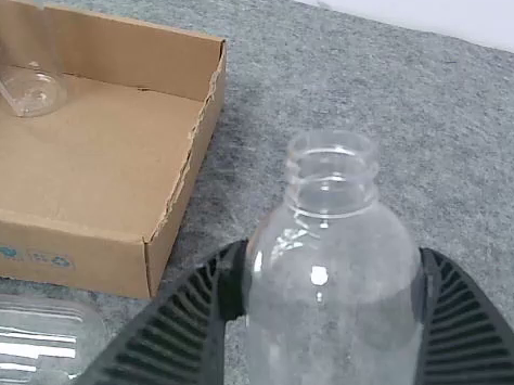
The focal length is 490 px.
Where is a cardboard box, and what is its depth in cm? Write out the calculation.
Location: (78, 190)
Edges: (60, 283), (102, 15)
Size in pixels = sqrt((102 - 60)**2 + (283 - 15)**2) = 271 px
Real size ~ 14.7 cm
Distance = focal length * real size / size in pixels = 490 * 14.7 / 271 = 26.6 cm
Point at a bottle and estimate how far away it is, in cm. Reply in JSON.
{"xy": [9, 34], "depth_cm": 25.9}
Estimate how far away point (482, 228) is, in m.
0.288
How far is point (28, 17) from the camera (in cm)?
25.9
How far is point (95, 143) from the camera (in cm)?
27.9
